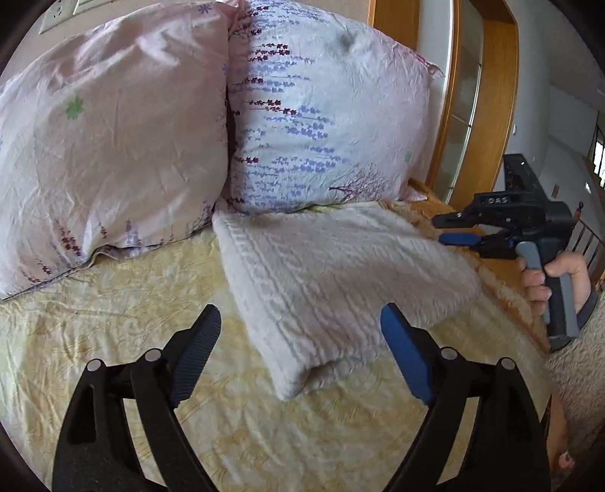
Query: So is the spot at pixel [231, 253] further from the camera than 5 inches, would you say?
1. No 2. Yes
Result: 2.
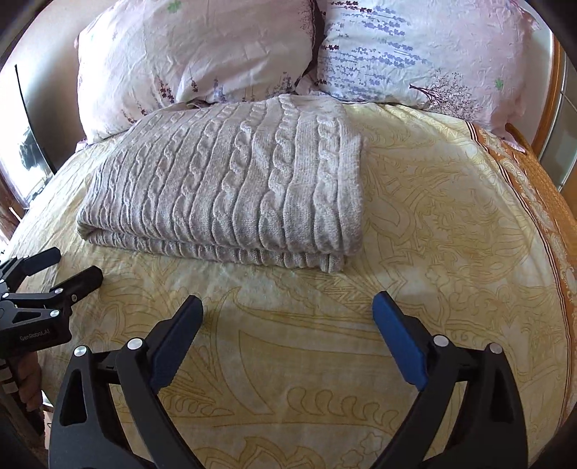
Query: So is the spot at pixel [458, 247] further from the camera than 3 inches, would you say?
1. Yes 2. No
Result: 1.
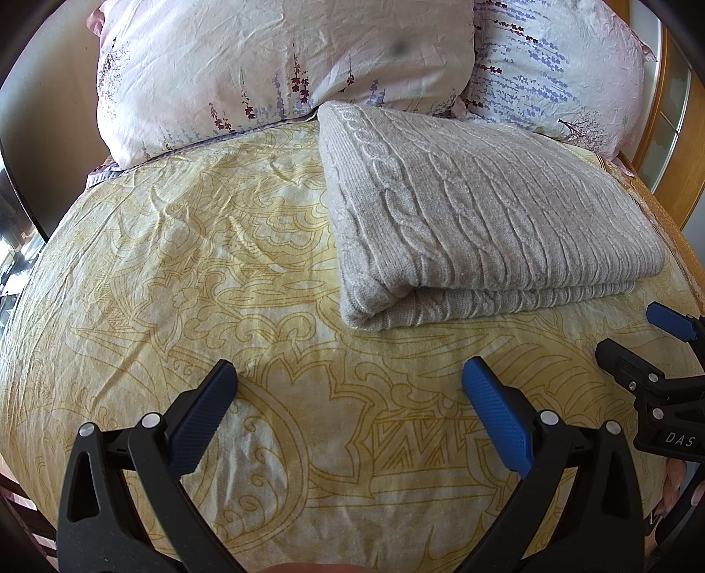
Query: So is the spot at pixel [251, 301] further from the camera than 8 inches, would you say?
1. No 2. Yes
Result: 1.
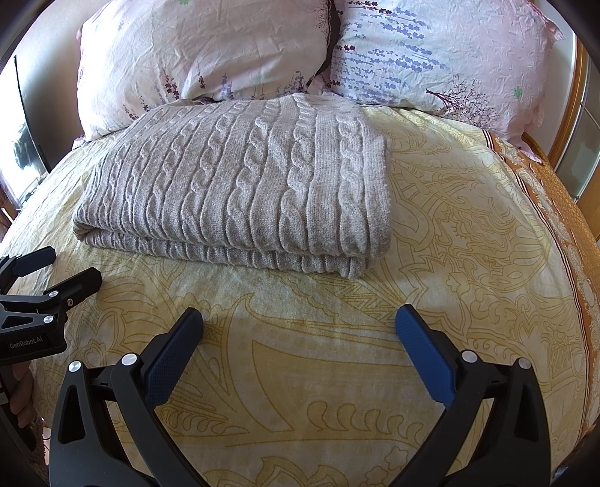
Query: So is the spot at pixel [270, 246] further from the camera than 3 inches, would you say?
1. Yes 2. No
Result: 1.
